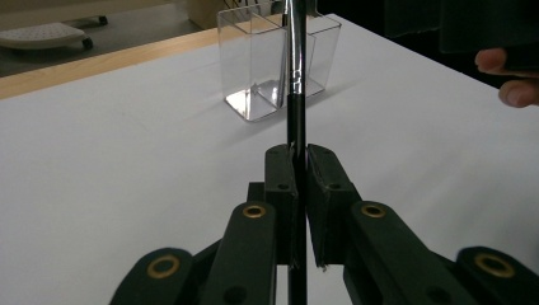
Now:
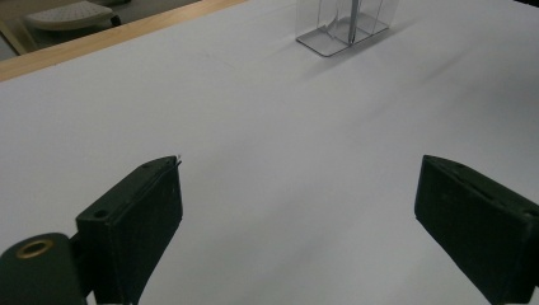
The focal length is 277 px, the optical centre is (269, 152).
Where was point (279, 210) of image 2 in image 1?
out of view
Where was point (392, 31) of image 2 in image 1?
[327, 93]
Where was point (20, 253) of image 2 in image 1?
on the gripper
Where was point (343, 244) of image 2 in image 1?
out of view
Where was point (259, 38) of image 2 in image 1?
[186, 95]
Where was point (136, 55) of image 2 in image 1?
[43, 108]
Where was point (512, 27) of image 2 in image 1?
[445, 96]
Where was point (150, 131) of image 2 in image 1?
[21, 211]
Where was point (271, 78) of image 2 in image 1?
[184, 145]
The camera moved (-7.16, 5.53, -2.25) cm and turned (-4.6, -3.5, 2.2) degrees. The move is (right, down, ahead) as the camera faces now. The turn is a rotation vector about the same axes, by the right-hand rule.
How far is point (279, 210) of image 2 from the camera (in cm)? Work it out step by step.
Same point in image 1: out of view, so can't triangulate
Depth: about 20.3 cm
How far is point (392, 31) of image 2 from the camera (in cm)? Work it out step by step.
Same point in image 1: (327, 93)
Lens distortion: small
With the camera's turn undone = (327, 93) rotated by (4.6, 3.5, -2.2) degrees = (344, 66)
Parallax in x = 344 - 392 = -48 px
Pixels from centre = 344 - 269 = 75 px
Depth = (focal length * move right - pixels from centre * move ahead) / parallax = (277 * (-7.16) - 75 * (-2.25)) / (-48) = (-1983.32 - (-168.75)) / (-48) = -1814.57 / (-48) = 37.8 cm
